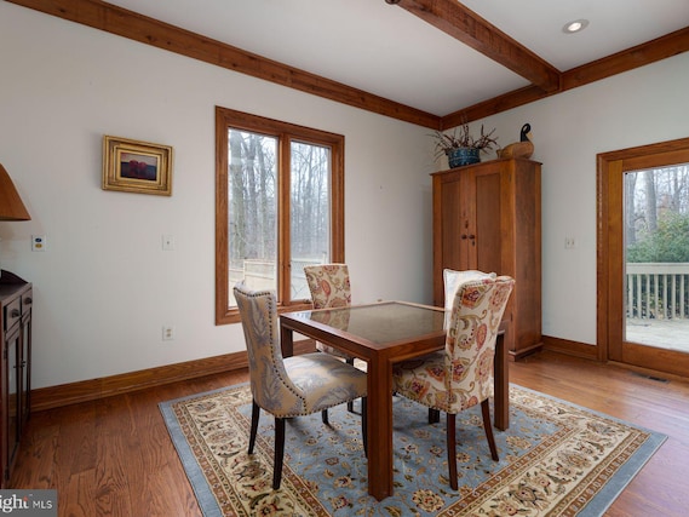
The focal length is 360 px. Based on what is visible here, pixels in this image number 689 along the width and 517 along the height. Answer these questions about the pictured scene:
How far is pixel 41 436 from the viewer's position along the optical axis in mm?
2188

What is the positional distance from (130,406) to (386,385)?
201cm

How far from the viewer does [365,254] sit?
4134mm

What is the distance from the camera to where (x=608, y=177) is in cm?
328

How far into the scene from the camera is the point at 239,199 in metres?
3.40

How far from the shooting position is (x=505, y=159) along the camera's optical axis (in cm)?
348

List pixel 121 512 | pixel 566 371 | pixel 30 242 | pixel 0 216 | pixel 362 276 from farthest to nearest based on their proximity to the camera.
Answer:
pixel 362 276
pixel 566 371
pixel 30 242
pixel 0 216
pixel 121 512

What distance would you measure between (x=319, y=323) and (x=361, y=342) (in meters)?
0.43

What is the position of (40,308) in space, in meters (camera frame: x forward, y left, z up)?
(2.54, 2.04, -0.34)

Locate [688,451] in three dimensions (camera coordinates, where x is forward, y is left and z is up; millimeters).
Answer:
(1858, -1849, -1034)

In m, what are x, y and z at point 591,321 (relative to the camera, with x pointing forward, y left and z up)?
(3.38, -2.39, -0.61)

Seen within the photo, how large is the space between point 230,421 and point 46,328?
56.7 inches

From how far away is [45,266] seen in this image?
2.54 m

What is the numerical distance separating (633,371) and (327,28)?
387 centimetres

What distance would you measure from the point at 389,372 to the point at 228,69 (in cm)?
297

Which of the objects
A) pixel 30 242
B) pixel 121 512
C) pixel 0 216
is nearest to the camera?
pixel 121 512

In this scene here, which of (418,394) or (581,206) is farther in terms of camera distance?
(581,206)

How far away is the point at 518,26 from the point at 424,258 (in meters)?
2.68

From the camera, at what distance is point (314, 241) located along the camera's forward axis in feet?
12.7

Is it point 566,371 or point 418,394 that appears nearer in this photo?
point 418,394

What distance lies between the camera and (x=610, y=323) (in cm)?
326

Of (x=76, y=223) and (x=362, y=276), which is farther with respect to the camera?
(x=362, y=276)

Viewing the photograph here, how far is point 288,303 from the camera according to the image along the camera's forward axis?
3675 mm
